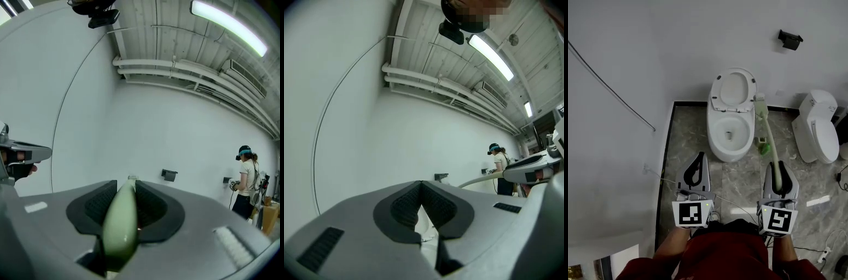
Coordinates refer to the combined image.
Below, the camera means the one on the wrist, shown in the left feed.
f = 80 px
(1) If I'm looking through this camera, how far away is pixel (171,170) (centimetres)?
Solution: 107.1cm.
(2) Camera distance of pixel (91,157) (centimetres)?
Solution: 106.5cm.
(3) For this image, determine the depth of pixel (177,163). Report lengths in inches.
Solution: 43.1in.
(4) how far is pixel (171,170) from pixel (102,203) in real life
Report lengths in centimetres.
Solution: 115.4cm.
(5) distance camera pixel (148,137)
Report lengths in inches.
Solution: 47.1in.
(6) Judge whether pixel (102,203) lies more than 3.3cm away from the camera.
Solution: Yep.
